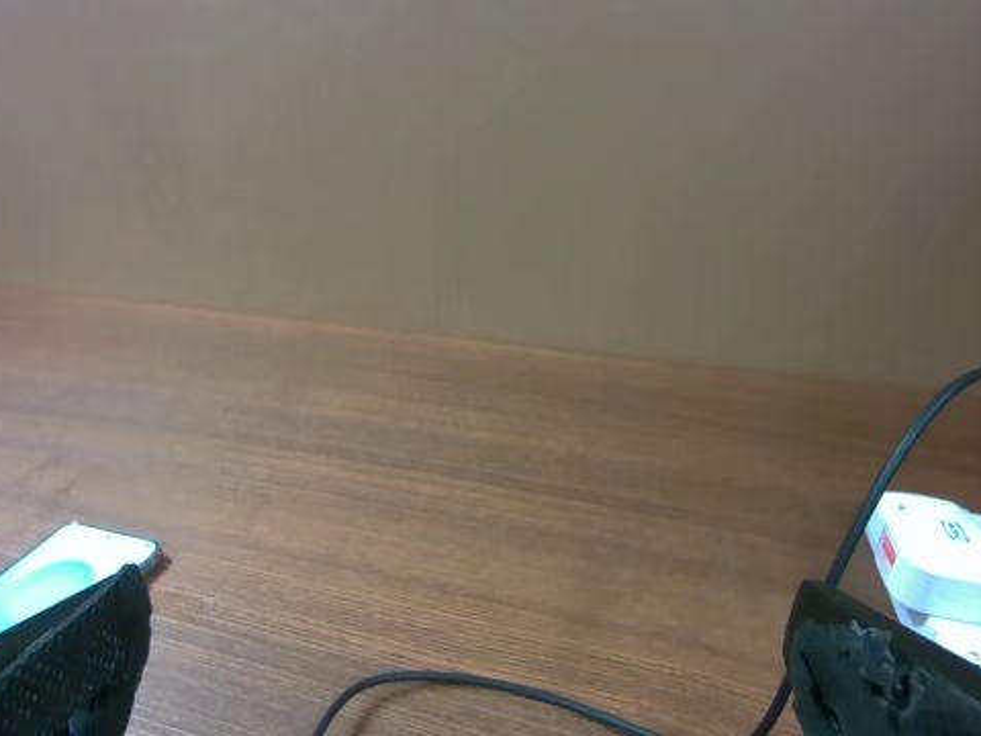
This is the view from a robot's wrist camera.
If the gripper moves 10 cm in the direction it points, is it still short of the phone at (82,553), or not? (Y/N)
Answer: Y
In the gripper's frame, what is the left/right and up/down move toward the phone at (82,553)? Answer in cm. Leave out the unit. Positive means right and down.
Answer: [-21.3, 17.1]
